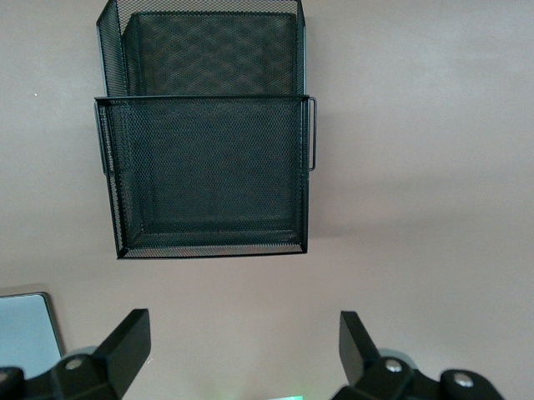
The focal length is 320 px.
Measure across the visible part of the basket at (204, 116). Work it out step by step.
True size ≈ 25.7 cm
Edges: (98, 129), (310, 129)
Apparent size = 310 - 98 = 212 px
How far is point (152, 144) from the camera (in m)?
0.493
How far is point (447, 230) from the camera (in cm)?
59.0
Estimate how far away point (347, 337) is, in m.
0.132
